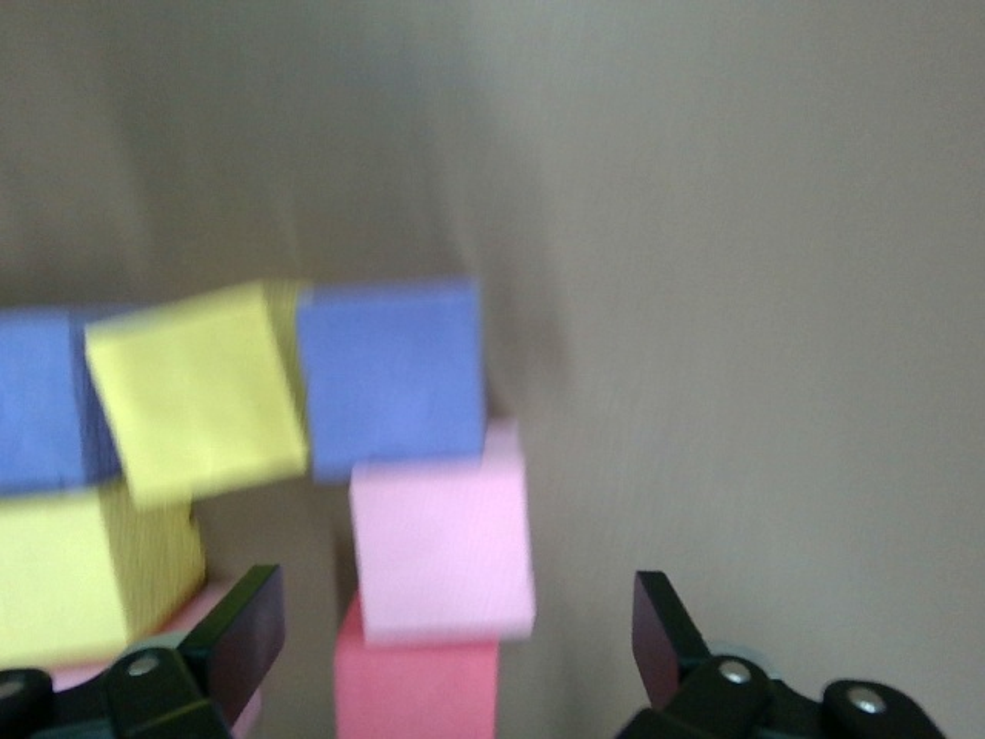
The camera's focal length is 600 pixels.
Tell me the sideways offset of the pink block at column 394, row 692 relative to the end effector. For the fingers to line up with the pink block at column 394, row 692, the hand should shift 1.0 in to the left.
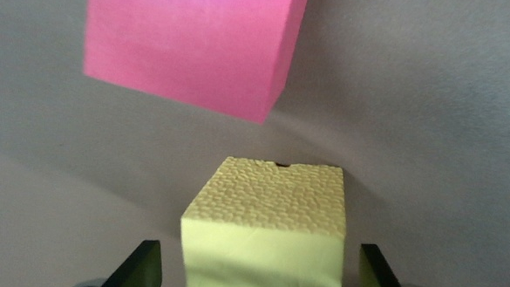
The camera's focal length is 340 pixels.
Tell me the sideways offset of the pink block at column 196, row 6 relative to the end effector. For the fingers to line up with the pink block at column 196, row 6, the hand should shift 0.5 in to the left.
